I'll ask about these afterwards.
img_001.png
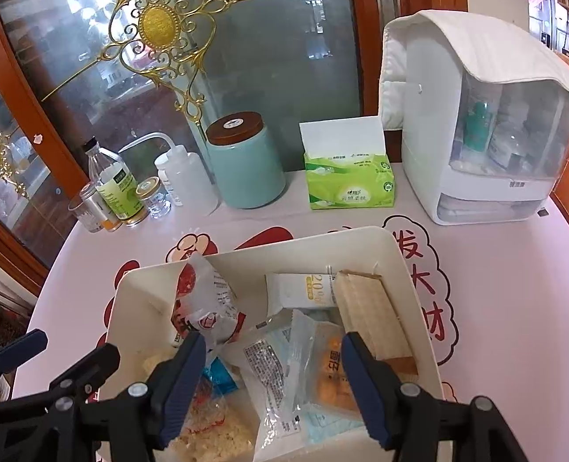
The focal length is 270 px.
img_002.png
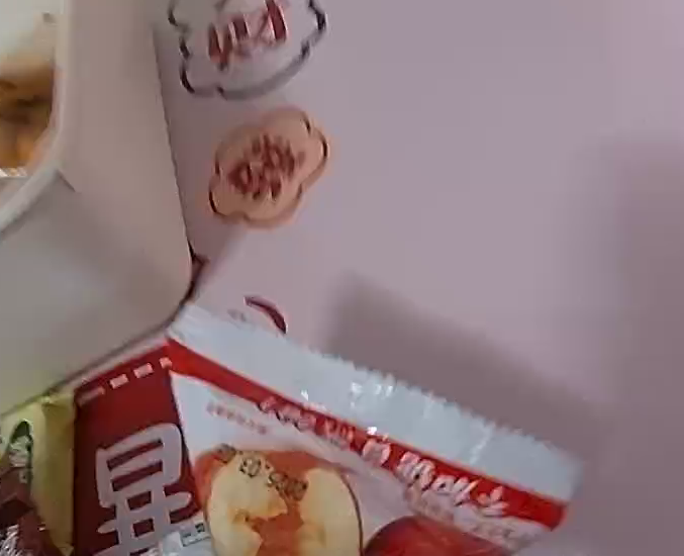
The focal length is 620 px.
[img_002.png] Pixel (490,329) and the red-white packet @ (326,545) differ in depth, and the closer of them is the red-white packet @ (326,545).
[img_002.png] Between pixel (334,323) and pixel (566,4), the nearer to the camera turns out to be pixel (334,323).
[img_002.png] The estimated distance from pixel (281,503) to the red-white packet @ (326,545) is 1.2 cm.
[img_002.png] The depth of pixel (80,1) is 19.9 cm.
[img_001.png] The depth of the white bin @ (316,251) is 27.7 cm.
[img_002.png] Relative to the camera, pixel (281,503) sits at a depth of 11.0 cm.
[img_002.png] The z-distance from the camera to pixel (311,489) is 11.1 cm.
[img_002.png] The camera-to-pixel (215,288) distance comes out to 21.3 cm.
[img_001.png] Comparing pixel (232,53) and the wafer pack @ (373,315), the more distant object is pixel (232,53).
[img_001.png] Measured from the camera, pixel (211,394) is 22.4 cm away.
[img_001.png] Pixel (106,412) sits 5.6 cm from the camera.
